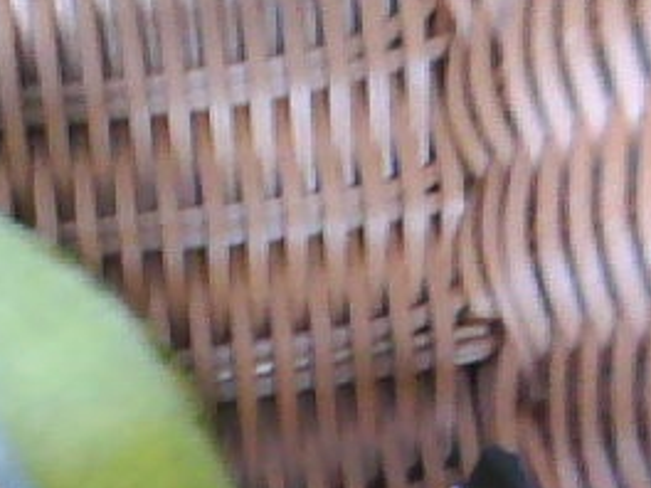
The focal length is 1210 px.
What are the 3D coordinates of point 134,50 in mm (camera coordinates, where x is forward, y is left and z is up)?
(160, 25, 25)

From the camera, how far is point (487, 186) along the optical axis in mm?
158

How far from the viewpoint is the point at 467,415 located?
159mm

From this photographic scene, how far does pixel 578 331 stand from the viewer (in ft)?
0.482

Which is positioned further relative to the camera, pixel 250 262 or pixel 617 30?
pixel 250 262

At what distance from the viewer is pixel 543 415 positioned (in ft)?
0.503

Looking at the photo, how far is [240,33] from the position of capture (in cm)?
16.2

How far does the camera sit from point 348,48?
0.162 meters

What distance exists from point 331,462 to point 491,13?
6.0 cm

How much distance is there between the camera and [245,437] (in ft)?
0.513

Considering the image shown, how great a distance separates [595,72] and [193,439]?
67mm

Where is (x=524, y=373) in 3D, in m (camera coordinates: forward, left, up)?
(0.155, -0.025, -0.016)

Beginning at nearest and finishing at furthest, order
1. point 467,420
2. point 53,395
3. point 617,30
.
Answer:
1. point 53,395
2. point 617,30
3. point 467,420

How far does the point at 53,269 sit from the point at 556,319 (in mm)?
69

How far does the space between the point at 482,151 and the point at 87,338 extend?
0.071 meters

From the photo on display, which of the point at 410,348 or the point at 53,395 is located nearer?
the point at 53,395

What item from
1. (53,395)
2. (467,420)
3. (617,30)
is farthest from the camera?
(467,420)

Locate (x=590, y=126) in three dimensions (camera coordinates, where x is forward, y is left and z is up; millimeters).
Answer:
(143, -30, 13)

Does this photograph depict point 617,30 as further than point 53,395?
Yes

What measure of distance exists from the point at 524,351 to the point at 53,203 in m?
0.064

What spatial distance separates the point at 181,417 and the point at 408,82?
0.237 feet

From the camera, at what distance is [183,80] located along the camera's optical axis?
0.526 feet

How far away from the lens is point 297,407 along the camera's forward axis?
6.21 inches
